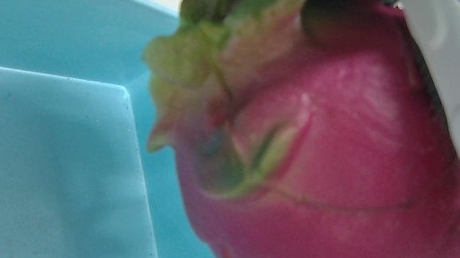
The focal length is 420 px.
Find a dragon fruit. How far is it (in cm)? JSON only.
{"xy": [325, 188], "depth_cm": 8.7}
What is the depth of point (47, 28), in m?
0.239
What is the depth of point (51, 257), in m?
0.248
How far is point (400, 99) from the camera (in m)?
0.092
